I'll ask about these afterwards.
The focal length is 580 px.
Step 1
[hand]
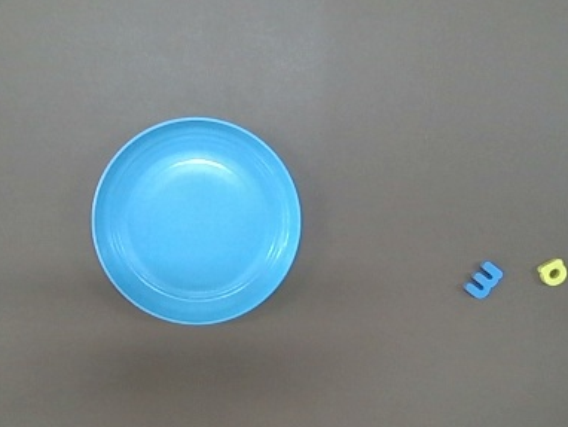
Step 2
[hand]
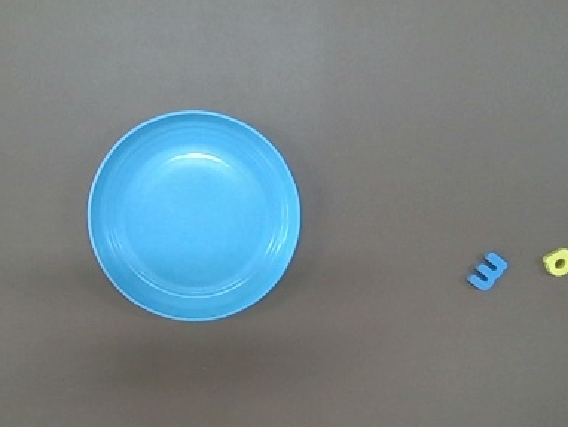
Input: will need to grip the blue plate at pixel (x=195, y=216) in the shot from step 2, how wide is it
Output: about 0.197 m
